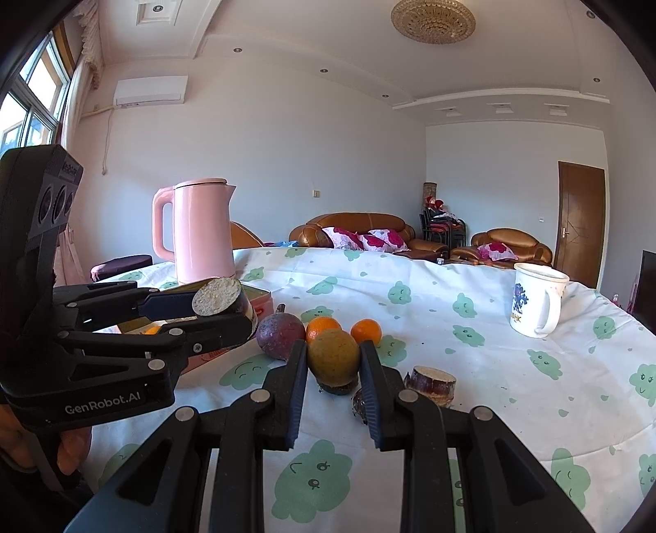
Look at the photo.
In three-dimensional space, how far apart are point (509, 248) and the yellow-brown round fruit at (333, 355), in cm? Straight line: 379 cm.
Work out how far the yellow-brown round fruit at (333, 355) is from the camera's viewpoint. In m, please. Close to 0.11 m.
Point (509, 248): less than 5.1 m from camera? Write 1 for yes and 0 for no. 1
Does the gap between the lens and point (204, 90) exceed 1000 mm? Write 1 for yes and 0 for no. 1
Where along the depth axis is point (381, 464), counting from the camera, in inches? Roughly 5 in.
